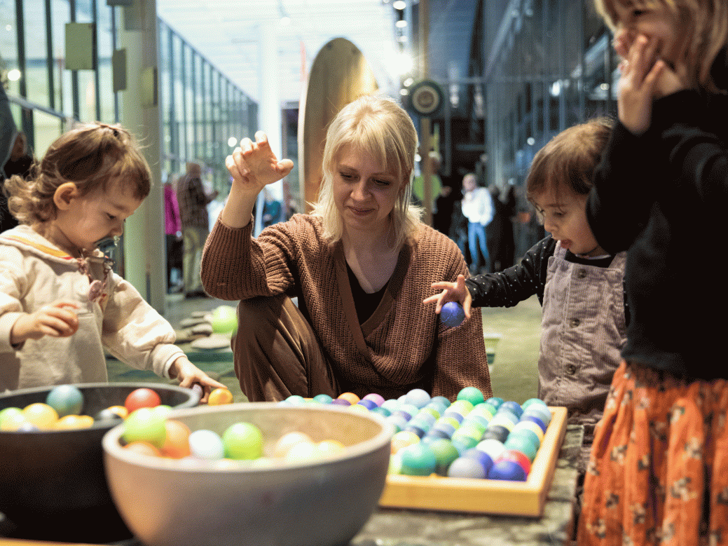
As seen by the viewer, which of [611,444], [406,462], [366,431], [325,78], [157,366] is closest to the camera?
[366,431]

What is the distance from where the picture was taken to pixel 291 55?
625 inches

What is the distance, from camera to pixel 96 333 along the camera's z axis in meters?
1.46

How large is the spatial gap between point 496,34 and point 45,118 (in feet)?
33.8

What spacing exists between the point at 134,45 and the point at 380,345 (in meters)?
4.30

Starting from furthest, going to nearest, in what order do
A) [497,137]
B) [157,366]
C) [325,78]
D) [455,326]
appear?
[497,137] → [325,78] → [455,326] → [157,366]

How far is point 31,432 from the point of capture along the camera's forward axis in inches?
26.8

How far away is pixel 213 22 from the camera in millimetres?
12940

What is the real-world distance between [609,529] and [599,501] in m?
0.04

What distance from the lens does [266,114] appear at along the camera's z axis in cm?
1410

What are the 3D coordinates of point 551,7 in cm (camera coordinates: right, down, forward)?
(268, -380, 983)

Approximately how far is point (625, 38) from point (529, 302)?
21.0ft

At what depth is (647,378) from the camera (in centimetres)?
104

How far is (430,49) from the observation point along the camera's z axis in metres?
16.1

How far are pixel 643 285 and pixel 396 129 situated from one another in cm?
101

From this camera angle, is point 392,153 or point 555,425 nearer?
point 555,425

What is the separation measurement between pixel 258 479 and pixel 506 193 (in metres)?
10.4

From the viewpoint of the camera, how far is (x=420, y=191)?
7104mm

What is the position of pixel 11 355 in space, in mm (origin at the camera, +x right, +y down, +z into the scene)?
(-694, 161, 1349)

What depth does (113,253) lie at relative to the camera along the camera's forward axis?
4.32 m

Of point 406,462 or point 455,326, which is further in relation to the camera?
point 455,326

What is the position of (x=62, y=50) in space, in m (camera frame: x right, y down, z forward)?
(-2.94, -2.16, 6.67)

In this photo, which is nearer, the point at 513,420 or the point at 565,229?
the point at 513,420
